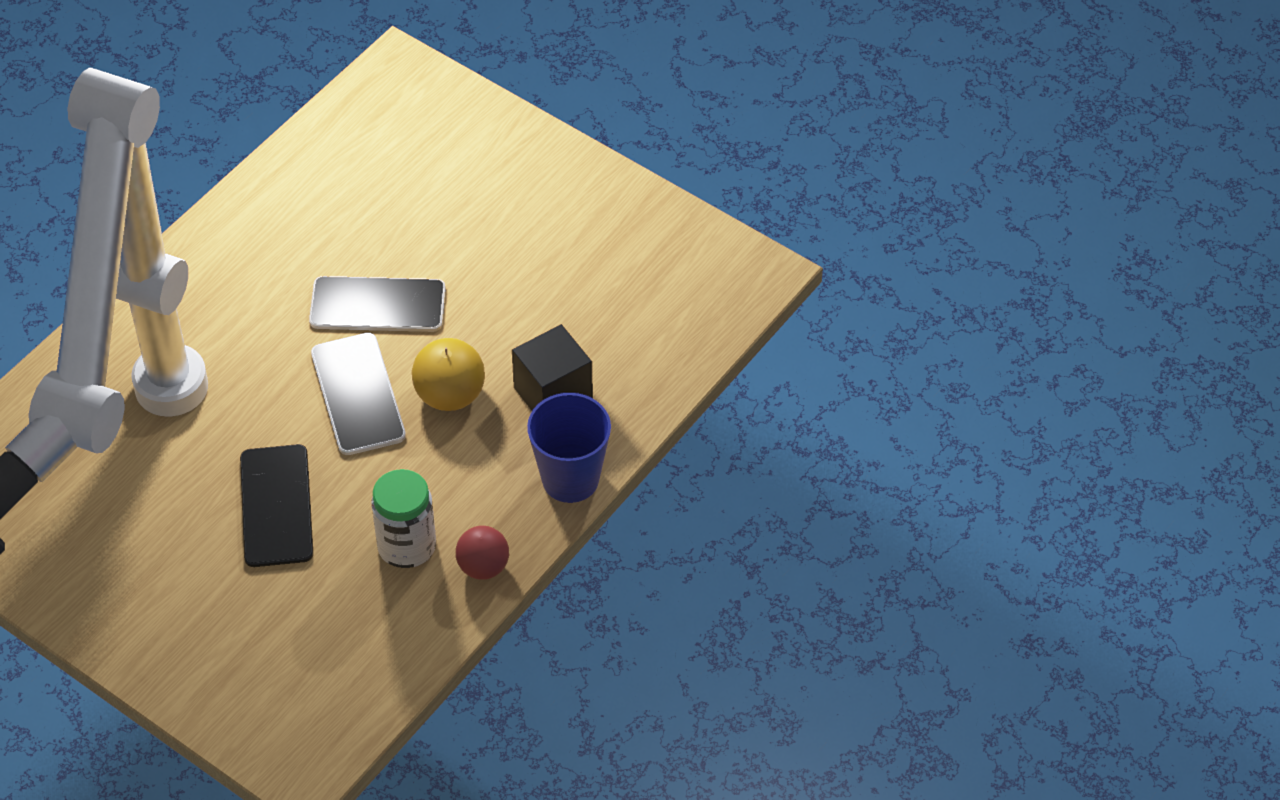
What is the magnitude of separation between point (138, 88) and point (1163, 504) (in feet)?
6.467

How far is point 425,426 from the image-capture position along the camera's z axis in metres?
2.875

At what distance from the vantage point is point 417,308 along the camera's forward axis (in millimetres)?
2962

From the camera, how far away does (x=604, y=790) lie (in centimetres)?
366.2

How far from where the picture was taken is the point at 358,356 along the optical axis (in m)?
2.921

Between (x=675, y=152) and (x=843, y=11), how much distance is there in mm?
443

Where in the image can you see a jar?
(403, 518)

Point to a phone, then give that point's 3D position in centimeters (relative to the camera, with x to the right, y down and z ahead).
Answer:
[276,505], at (-39.0, 11.3, 280.2)

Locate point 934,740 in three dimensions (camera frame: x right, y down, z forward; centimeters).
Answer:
(41.8, 48.4, 371.2)

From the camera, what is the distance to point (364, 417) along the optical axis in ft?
9.420

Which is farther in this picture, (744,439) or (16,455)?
(744,439)

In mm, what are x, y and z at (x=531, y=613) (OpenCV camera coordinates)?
(-159, 313, 3833)

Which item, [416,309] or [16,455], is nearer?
[16,455]

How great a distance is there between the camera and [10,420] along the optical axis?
287.6cm

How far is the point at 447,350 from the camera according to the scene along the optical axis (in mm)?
2844

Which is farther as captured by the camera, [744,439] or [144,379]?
[744,439]

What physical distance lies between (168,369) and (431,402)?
0.287m

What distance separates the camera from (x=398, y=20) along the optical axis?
14.908 ft

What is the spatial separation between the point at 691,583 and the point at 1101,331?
81.0cm
